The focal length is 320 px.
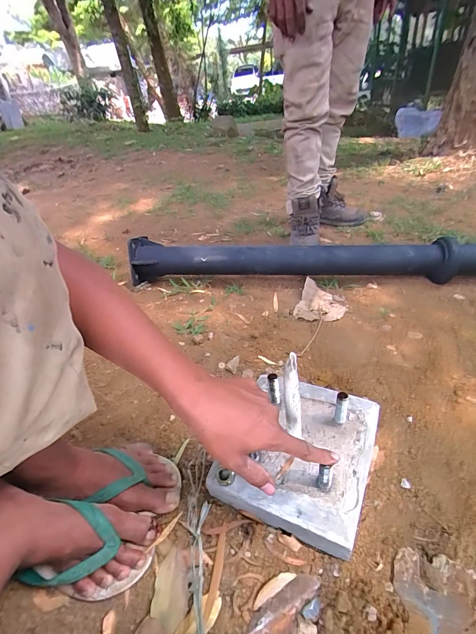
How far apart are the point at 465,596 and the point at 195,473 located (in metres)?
0.34

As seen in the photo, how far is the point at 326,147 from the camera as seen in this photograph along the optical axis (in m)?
1.26

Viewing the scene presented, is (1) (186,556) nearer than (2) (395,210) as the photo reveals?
Yes

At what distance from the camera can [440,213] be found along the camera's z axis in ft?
4.71

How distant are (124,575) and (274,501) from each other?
21.2 centimetres

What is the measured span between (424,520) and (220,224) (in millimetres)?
1411

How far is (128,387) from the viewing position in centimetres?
64.7

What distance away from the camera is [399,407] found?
595 millimetres

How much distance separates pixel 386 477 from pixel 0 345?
0.51 m

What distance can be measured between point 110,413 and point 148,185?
216.6 cm

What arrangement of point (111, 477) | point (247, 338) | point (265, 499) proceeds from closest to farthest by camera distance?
point (265, 499) < point (111, 477) < point (247, 338)

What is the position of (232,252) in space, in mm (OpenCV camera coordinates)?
(-17, -194, 956)

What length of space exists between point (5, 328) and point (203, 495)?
37.9cm

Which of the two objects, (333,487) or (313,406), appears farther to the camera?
(313,406)

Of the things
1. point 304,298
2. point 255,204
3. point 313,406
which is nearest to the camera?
point 313,406

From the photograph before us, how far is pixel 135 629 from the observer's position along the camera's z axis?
0.38m

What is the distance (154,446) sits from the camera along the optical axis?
551 millimetres

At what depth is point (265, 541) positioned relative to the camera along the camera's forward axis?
1.385 feet

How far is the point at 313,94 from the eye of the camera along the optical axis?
3.206ft

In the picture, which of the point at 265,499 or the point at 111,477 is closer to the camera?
the point at 265,499

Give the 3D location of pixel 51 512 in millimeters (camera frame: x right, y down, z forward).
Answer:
(-218, 229, 374)

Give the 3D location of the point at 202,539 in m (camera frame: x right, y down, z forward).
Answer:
(-0.047, 0.298, 0.428)

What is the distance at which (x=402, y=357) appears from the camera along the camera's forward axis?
0.70 m
